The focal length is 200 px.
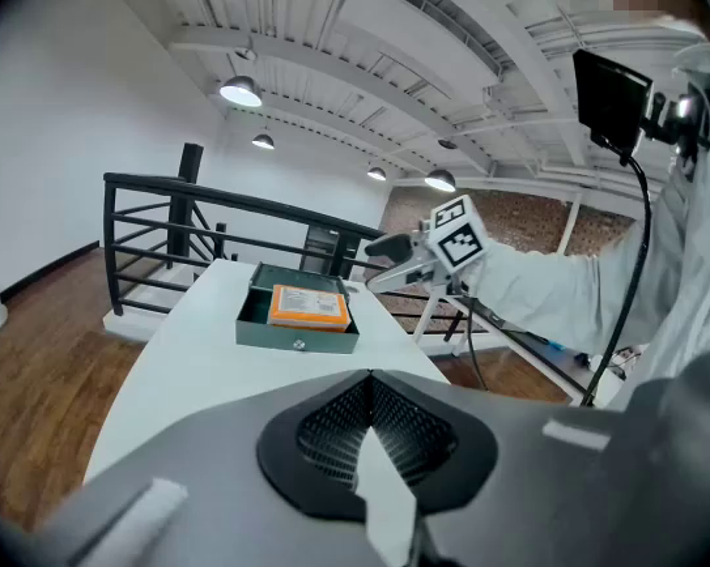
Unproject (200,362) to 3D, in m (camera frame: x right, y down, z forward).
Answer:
(-0.250, 0.129, 0.262)

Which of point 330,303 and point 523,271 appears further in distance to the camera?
point 330,303

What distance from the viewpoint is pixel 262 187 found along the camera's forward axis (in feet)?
13.442

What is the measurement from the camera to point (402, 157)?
3.779 m

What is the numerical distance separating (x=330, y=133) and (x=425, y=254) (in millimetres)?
5083

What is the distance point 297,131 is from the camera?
3817mm

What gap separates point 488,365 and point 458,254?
2.552 metres

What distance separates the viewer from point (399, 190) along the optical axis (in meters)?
5.178

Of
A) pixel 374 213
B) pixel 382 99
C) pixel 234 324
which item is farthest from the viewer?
pixel 374 213

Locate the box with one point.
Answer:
(294,331)

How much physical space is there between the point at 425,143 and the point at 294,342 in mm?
4132

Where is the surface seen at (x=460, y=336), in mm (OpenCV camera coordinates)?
(1282, 649, 2180)

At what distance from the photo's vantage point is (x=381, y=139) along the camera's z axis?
354.2 cm

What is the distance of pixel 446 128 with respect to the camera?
2265mm

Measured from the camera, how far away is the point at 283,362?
1.104ft

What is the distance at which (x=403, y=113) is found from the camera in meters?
2.107

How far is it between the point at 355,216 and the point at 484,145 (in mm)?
3598

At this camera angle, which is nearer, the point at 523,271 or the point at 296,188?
the point at 523,271

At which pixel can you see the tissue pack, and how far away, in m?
[307,306], 0.387 m
